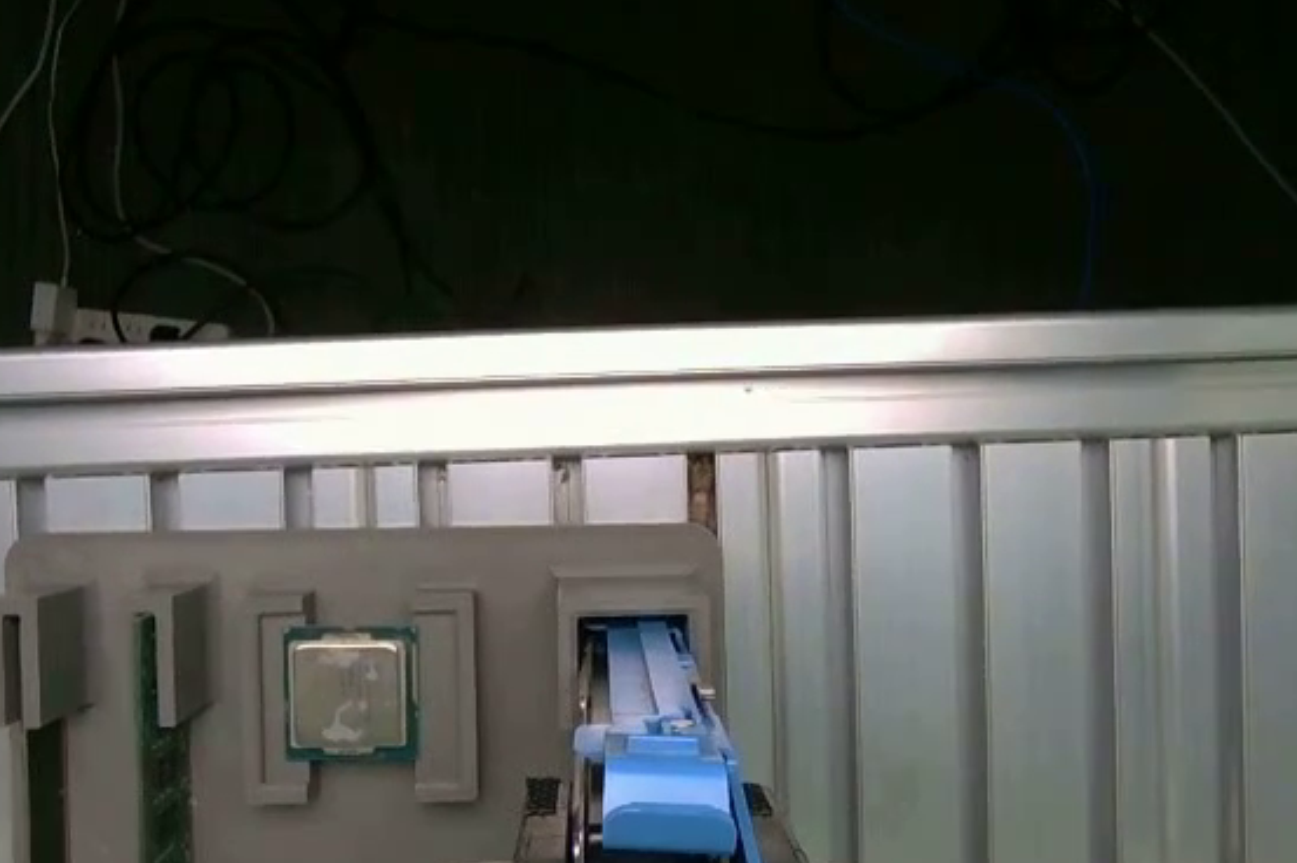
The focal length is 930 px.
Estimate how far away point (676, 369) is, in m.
0.28
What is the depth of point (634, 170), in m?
1.10
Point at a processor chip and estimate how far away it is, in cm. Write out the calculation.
Location: (350, 678)
Opposite edges: (287, 695), (413, 695)
Size in the image = 413 - 287 = 126 px
True size ≈ 3.5 cm
Depth = focal length * true size / size in the image = 930 * 3.5 / 126 = 25.8 cm
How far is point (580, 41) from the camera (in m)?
1.09
